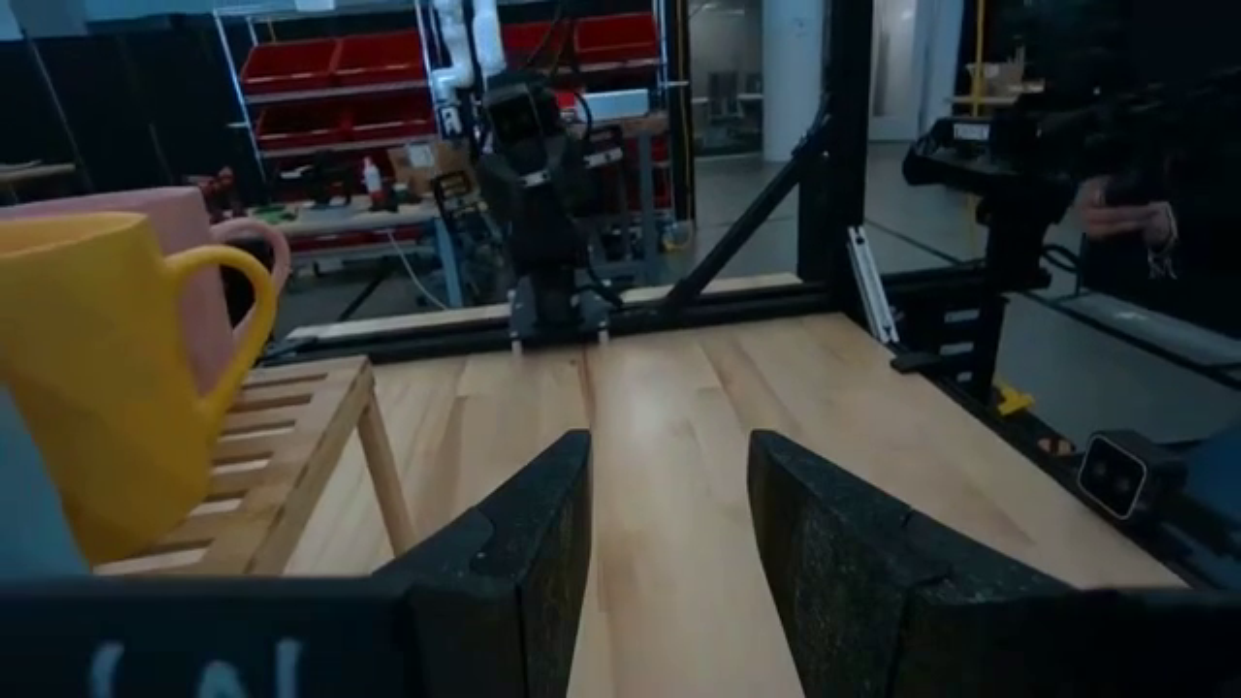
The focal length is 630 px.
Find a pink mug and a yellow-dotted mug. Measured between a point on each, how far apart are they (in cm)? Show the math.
Pink mug: at (175, 206), depth ≈ 25.9 cm
Yellow-dotted mug: at (123, 423), depth ≈ 18.8 cm
Offset across the image ≈ 9.0 cm
Depth offset = 25.9 − 18.8 = 7.1 cm
Straight-line distance = √(offset across the image² + depth offset²) = √(9.0² + 7.1²) = 11.5 cm
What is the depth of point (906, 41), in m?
4.95
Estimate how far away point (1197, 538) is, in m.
0.36
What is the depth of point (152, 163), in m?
3.78
